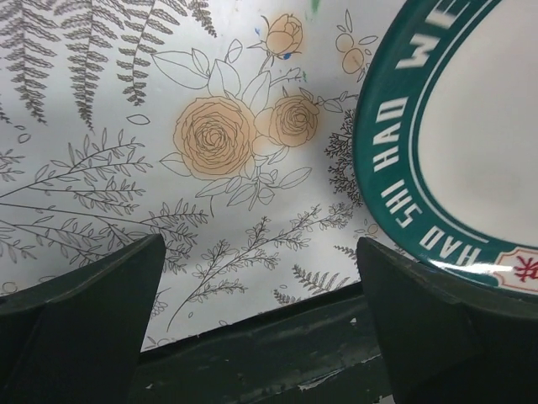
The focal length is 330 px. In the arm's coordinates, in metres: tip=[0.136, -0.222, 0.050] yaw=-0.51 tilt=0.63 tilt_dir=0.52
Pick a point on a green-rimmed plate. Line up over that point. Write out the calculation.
Green-rimmed plate: at (445, 147)
Spot straight below the gripper: (238, 218)
Offset right in the picture ≈ 0.082 m
Offset up in the picture ≈ 0.042 m
Picture right, in the arm's axes = (cos(yaw), sin(yaw)) = (cos(-0.51), sin(-0.51)) = (0.873, -0.488)
Picture up, in the arm's axes = (-sin(yaw), cos(yaw)) = (0.488, 0.873)
Move = offset right × picture right + offset up × picture up = 0.082 × (0.873, -0.488) + 0.042 × (0.488, 0.873) = (0.092, -0.003) m
Goal = tip + move = (0.136, -0.222) + (0.092, -0.003) = (0.228, -0.225) m
Distance to move = √(0.092² + (-0.003)²) = 0.092 m
Lined up already (within 0.02 m)? 0.092 ≥ 0.02, so no
